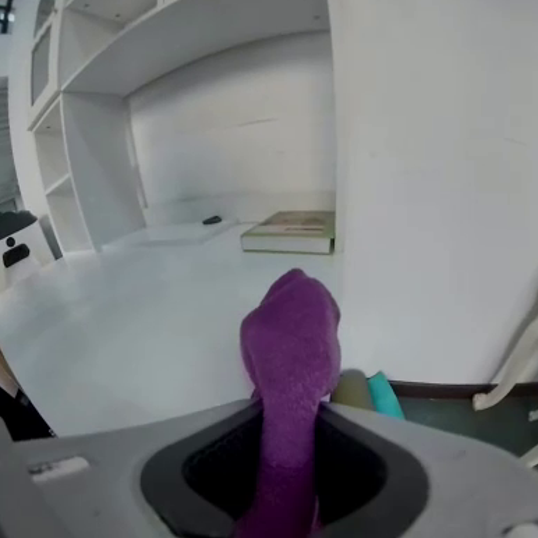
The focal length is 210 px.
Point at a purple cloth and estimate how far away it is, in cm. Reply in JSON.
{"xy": [289, 337], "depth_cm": 10.0}
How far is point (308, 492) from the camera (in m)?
0.07
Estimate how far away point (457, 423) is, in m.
0.71
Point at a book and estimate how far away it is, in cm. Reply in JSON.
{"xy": [297, 230], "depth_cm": 35.7}
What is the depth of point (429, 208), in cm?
46.8
